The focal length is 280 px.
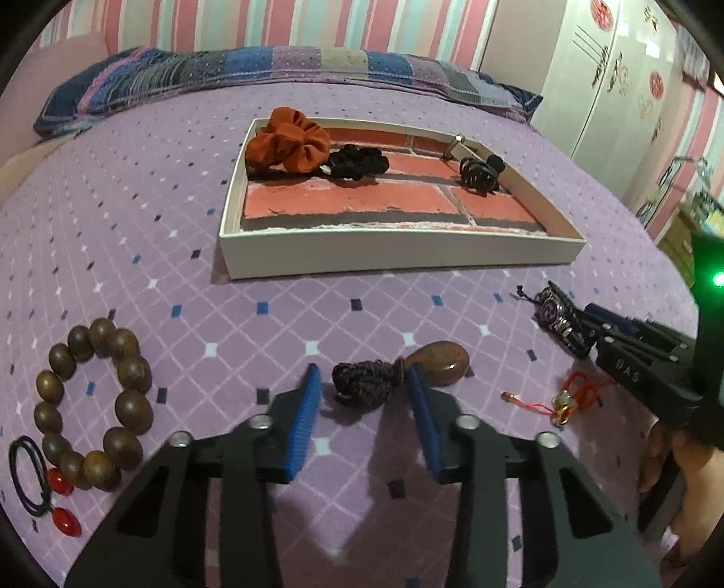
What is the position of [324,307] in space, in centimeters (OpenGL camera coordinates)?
(-2.1, -0.6, -15.7)

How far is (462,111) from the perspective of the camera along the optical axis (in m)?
0.723

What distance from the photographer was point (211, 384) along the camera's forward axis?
0.114 m

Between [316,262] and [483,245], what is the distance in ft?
0.388

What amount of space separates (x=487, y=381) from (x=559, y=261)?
0.600ft

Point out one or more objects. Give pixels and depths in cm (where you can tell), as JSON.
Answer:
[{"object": "bed", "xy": [272, 317], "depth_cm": 14.6}, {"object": "tray", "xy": [398, 259], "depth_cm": 17.8}, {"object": "black hair tie", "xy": [29, 474]}, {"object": "wooden bead bracelet", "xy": [92, 407]}, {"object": "brown stone pendant", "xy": [440, 363], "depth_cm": 13.0}, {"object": "orange scrunchie", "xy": [289, 145], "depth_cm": 20.5}]

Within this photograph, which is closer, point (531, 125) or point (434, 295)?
point (434, 295)

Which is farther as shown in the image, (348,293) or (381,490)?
(348,293)

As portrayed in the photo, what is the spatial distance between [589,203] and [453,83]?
30.66 inches

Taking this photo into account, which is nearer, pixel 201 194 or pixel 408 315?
pixel 408 315

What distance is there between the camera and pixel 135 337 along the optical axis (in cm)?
11.2

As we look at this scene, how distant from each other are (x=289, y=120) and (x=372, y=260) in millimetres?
183

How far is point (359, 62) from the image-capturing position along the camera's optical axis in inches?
27.88

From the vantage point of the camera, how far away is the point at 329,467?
10.0 centimetres

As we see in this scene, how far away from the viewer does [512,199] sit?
12.39 inches

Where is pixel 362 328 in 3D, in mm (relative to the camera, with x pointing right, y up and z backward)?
(0, -17, -152)

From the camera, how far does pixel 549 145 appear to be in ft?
2.523

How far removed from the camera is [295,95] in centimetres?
52.6
